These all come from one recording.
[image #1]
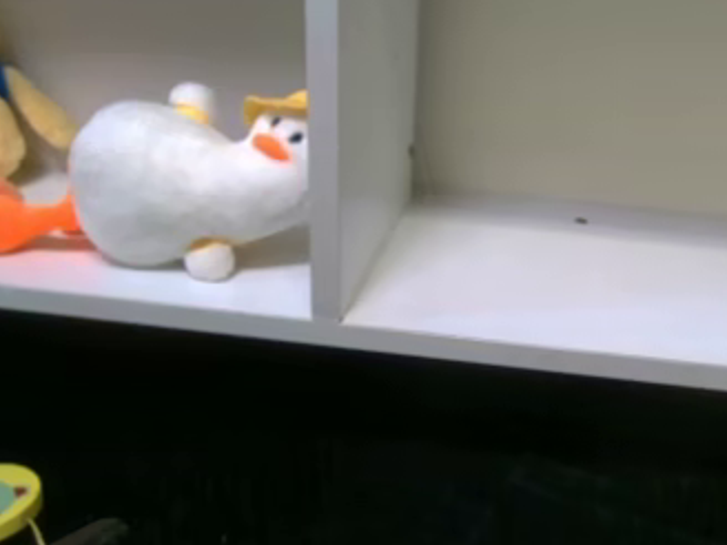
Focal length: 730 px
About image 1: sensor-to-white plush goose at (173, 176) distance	329 millimetres
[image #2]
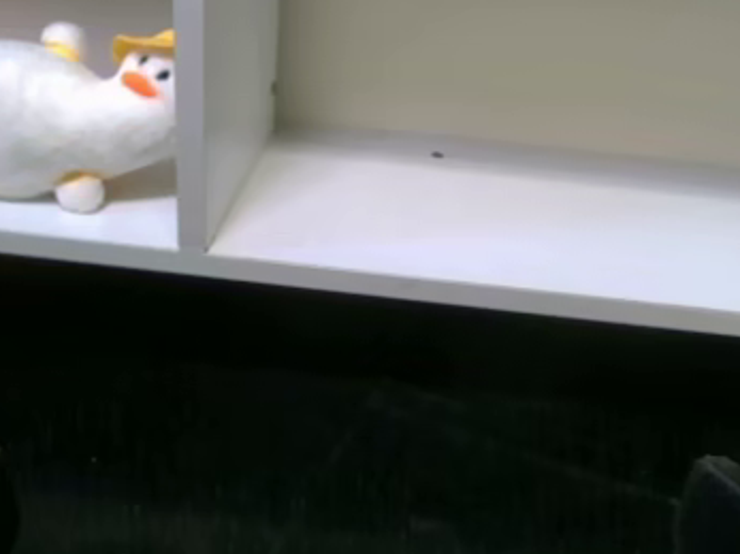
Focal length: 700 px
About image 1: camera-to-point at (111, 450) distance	367 millimetres
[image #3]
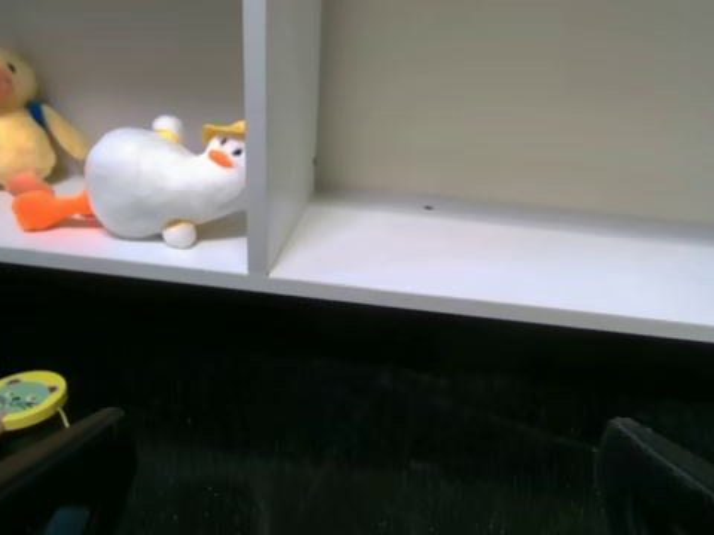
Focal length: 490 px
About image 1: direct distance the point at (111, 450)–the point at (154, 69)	243 millimetres
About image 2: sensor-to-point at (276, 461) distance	318 millimetres
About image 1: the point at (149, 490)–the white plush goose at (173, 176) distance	141 millimetres
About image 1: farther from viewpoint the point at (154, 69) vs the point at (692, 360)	the point at (154, 69)
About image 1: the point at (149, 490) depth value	342 millimetres
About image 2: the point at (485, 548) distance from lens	288 millimetres
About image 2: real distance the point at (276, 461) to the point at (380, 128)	255 millimetres
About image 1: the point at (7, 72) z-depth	455 millimetres
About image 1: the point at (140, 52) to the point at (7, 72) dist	73 millimetres
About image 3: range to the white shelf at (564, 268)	363 millimetres
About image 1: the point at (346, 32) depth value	279 millimetres
